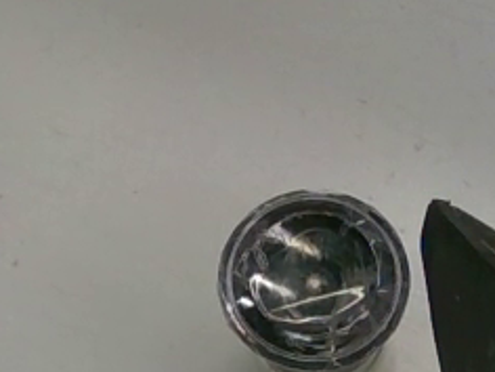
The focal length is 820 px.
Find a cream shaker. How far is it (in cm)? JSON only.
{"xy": [317, 312], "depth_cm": 26.7}
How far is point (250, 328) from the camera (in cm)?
26.6
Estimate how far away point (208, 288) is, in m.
0.408
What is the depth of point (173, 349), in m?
0.395
